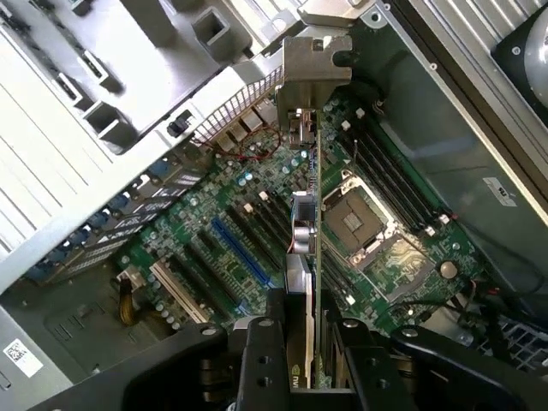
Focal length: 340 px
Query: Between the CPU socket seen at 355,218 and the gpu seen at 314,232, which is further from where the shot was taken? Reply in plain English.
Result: The CPU socket is further away.
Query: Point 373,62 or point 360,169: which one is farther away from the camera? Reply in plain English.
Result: The farther one is point 360,169.
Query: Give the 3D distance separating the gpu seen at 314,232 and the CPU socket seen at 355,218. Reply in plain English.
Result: I'd say 23.4 centimetres.
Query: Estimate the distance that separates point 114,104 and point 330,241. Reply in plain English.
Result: 29.0 centimetres
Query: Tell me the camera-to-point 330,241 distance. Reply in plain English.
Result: Around 37.4 centimetres.
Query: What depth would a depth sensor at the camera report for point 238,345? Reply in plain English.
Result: Roughly 10.6 centimetres.
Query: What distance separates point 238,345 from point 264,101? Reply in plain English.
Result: I'd say 27.8 centimetres.
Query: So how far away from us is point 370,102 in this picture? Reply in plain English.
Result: The camera is 35.5 centimetres from point 370,102.
